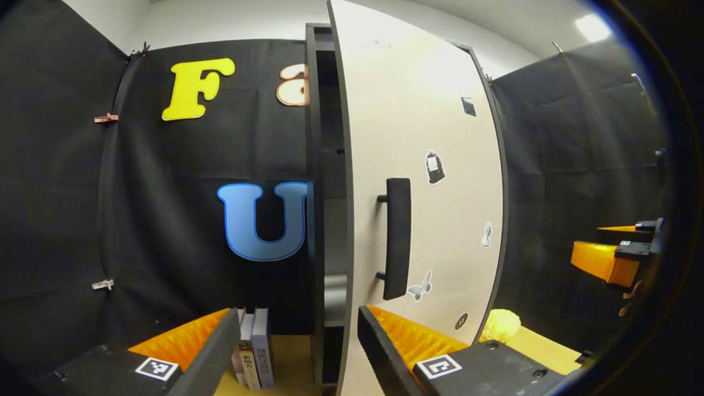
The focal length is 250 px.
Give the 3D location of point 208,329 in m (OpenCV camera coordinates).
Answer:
(-0.077, 0.088, 0.106)

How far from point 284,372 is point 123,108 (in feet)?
3.986

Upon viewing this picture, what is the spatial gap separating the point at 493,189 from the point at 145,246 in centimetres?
104.3

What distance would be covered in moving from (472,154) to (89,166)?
1.095m

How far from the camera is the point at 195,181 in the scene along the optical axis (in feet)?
2.296

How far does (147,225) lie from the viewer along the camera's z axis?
632 millimetres

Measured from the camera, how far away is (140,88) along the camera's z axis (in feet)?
2.007

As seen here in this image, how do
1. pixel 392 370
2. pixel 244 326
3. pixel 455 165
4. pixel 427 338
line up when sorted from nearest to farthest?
pixel 392 370 < pixel 427 338 < pixel 455 165 < pixel 244 326

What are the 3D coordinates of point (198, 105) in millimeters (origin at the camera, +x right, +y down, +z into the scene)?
(-534, -388, 704)

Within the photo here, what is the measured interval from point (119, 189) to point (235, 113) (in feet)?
1.790

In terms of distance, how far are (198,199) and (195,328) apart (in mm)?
737

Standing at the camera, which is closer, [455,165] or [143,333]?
[455,165]

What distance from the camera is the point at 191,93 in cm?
69.2

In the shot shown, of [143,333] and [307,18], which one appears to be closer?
[143,333]

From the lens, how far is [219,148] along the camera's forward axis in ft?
2.392

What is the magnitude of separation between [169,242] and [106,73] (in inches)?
31.97

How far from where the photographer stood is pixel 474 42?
1.155 m

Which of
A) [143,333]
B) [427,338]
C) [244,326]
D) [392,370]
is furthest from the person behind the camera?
[143,333]

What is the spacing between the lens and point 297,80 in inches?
32.80

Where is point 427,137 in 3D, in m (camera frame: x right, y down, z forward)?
(0.123, -0.105, 0.371)

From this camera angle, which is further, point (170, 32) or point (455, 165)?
point (170, 32)

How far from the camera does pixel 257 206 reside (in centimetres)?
75.6

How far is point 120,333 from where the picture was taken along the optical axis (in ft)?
1.598
